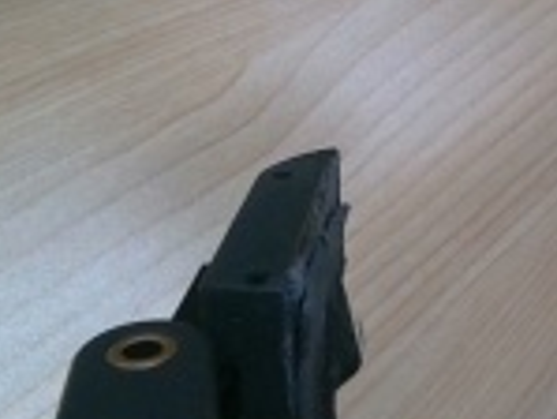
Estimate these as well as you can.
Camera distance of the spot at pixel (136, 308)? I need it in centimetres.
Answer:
Around 17.9 centimetres.
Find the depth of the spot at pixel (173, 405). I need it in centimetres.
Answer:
I'd estimate 6.7 centimetres.
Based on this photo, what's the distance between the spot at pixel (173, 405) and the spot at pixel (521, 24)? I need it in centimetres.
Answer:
Somewhere around 20.7 centimetres.
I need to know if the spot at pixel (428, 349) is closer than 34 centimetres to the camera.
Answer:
yes
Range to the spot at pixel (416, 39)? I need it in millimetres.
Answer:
Estimated at 229 millimetres.
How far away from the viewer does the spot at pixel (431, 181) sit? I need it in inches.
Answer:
Roughly 8.3 inches from the viewpoint.
